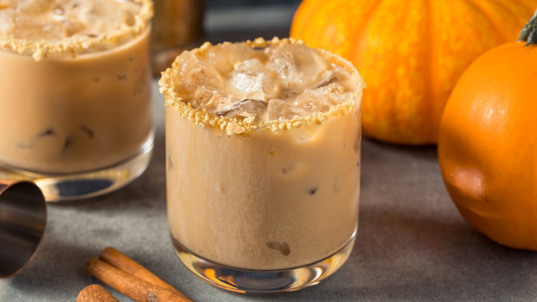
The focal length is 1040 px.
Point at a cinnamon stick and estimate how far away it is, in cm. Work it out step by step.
Position in the image: (133, 269)
Endpoints: (102, 251), (185, 295)
Apparent size = sqrt((185 - 102)^2 + (295 - 251)^2) = 94 px
Real size: about 4.0 cm
Depth = focal length * real size / apparent size = 1040 * 4.0 / 94 = 44.3 cm
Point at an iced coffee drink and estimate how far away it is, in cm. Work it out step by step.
Position in the image: (263, 163)
Endpoints: (258, 40), (265, 289)
Apparent size = sqrt((265 - 258)^2 + (289 - 40)^2) = 249 px
Real size: about 9.8 cm
Depth = focal length * real size / apparent size = 1040 * 9.8 / 249 = 40.9 cm
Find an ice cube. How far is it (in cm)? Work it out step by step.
Position in the image: (296, 63)
Endpoints: (269, 57), (325, 69)
Apparent size = sqrt((325 - 269)^2 + (69 - 57)^2) = 57 px
Real size: about 2.4 cm
Depth = focal length * real size / apparent size = 1040 * 2.4 / 57 = 43.8 cm
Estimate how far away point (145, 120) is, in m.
0.501
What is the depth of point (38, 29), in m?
0.467
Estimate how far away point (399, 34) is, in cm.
51.6
